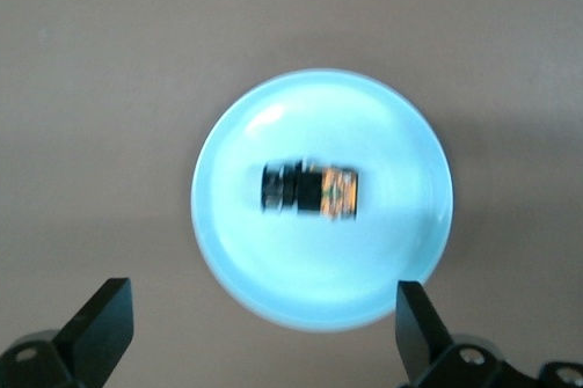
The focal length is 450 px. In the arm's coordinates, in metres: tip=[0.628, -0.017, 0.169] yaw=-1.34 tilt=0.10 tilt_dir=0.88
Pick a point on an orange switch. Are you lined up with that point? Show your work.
Orange switch: pixel (312, 190)
Spot straight below the gripper: (292, 216)
Gap right in the image ≈ 0.015 m
Gap up in the image ≈ 0.022 m
Image right, in the arm's axes = (cos(yaw), sin(yaw)) = (cos(-1.34), sin(-1.34)) = (0.229, -0.973)
Image up, in the arm's axes = (-sin(yaw), cos(yaw)) = (0.973, 0.229)
Move = gap right * image right + gap up * image up = 0.015 * (0.229, -0.973) + 0.022 * (0.973, 0.229) = (0.025, -0.010) m
Goal = tip + move = (0.628, -0.017) + (0.025, -0.010) = (0.653, -0.027) m
Distance to move = sqrt(0.025^2 + (-0.010)^2) = 0.027 m
Lined up (within 0.02 m)? 0.027 >= 0.02, so no
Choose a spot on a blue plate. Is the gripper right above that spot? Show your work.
Blue plate: pixel (266, 271)
Spot straight below the gripper: (292, 216)
Gap right in the image ≈ -0.021 m
Gap up in the image ≈ -0.042 m
Image right, in the arm's axes = (cos(yaw), sin(yaw)) = (cos(-1.34), sin(-1.34)) = (0.229, -0.973)
Image up, in the arm's axes = (-sin(yaw), cos(yaw)) = (0.973, 0.229)
Move = gap right * image right + gap up * image up = -0.021 * (0.229, -0.973) + (-0.042) * (0.973, 0.229) = (-0.046, 0.011) m
Goal = tip + move = (0.628, -0.017) + (-0.046, 0.011) = (0.582, -0.006) m
Distance to move = sqrt((-0.046)^2 + 0.011^2) = 0.047 m
Lined up (within 0.02 m)? 0.047 >= 0.02, so no
